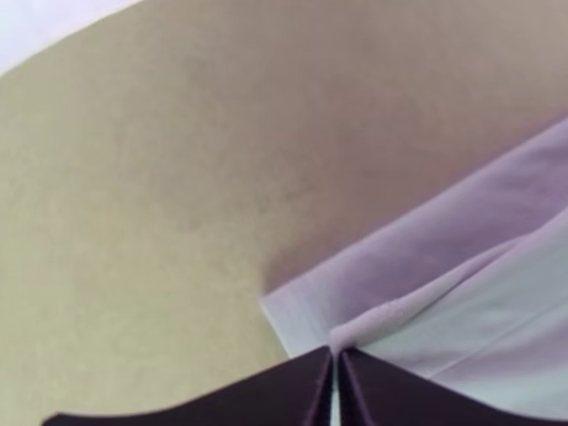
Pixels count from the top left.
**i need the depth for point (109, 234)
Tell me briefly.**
Point (109, 234) lies at roughly 174 millimetres from the camera.

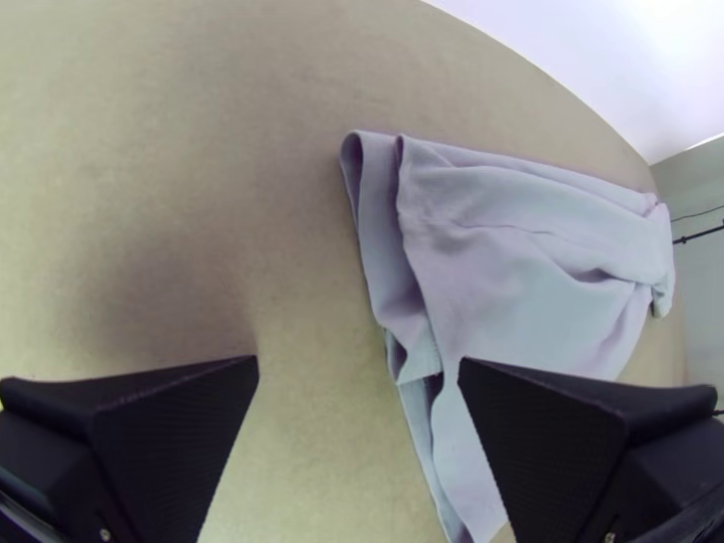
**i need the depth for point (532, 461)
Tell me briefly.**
Point (532, 461) lies at roughly 64 millimetres from the camera.

